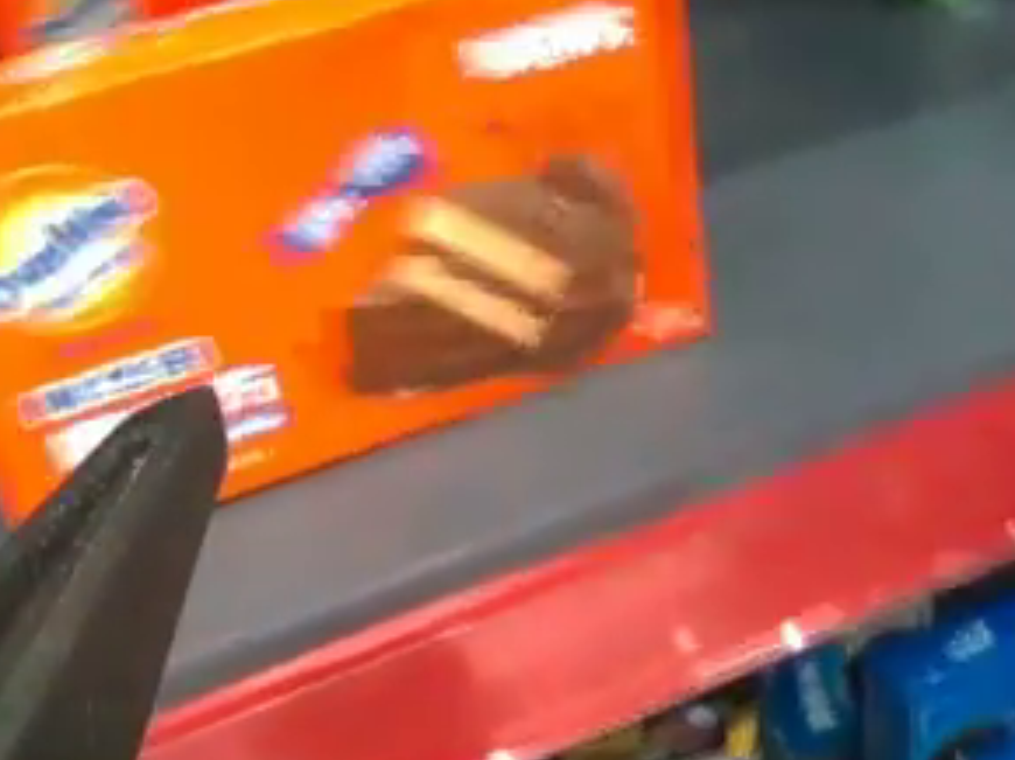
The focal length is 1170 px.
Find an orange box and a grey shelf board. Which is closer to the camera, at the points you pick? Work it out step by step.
Orange box: at (323, 197), depth ≈ 23.0 cm
Grey shelf board: at (971, 208), depth ≈ 33.5 cm
Compare the depths: 23.0 < 33.5
Closer: orange box
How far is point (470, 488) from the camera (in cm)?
25.5
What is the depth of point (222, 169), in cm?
22.0
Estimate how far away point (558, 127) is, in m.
0.242
